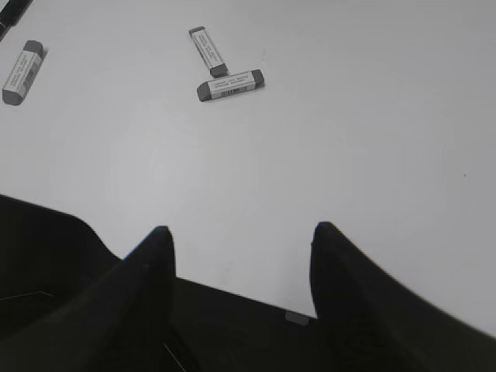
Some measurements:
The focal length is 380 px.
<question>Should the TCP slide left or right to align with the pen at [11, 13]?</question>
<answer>Should be left.</answer>
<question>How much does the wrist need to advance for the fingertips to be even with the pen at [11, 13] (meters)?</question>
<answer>About 0.317 meters, forward only.</answer>
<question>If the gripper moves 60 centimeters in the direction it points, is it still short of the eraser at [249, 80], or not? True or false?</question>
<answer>false</answer>
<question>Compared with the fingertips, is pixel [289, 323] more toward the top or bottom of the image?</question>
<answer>Pixel [289, 323] is closer to the bottom edge than the fingertips.</answer>
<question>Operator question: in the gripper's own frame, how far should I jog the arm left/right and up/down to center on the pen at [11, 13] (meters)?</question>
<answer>Move the gripper 0.227 meters left and 0.059 meters up.</answer>
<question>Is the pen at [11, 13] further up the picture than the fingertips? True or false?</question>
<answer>True.</answer>
